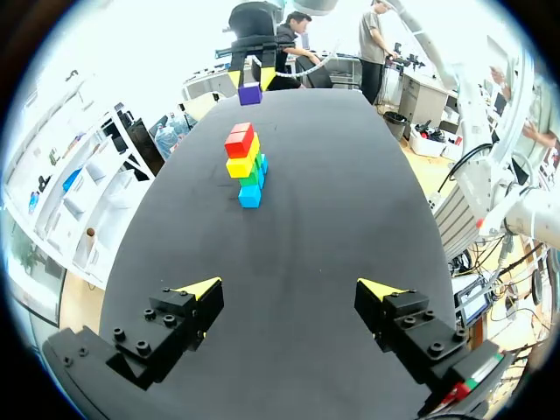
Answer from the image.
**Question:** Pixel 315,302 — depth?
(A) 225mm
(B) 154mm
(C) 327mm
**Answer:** A

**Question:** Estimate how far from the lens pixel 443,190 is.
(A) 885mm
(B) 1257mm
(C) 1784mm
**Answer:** B

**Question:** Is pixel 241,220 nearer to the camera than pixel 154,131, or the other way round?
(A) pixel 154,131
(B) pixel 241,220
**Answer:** B

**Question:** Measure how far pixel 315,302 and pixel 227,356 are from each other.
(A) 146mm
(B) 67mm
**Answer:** A

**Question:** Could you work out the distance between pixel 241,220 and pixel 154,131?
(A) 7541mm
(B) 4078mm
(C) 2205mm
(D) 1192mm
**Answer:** C

